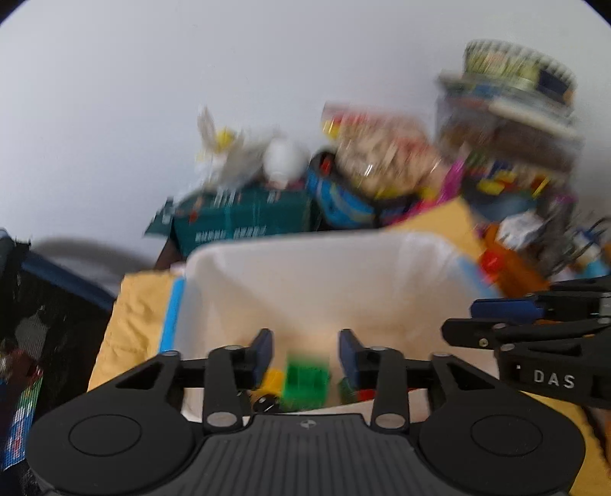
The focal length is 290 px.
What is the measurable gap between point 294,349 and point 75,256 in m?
0.792

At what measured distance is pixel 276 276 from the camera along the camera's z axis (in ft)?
0.959

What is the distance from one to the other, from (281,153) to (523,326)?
0.505m

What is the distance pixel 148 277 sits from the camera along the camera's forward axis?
1.306 feet

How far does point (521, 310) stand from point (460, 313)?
106 mm

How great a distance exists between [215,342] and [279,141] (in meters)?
0.408

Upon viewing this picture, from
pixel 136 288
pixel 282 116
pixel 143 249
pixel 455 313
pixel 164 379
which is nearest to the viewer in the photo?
pixel 164 379

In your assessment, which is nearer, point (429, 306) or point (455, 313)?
point (455, 313)

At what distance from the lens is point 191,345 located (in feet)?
0.657

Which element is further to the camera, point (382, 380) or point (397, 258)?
point (397, 258)

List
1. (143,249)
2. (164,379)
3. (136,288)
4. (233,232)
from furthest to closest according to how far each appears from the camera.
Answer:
(143,249) → (233,232) → (136,288) → (164,379)

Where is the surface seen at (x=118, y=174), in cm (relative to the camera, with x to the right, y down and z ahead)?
(-46.6, -24.0, 56.9)

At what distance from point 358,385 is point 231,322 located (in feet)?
0.776

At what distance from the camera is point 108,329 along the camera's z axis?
1.060ft

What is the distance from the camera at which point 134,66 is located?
16.53 inches

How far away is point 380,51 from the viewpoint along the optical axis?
481 mm

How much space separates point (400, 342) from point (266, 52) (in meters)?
0.602

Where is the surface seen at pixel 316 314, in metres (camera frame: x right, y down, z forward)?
(0.012, 0.051, 0.334)

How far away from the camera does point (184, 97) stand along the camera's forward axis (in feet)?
1.633

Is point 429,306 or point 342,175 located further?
point 342,175

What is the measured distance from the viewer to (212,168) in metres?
0.462

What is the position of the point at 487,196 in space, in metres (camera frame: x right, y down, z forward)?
(0.364, -0.150, 0.476)

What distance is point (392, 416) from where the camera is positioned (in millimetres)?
62
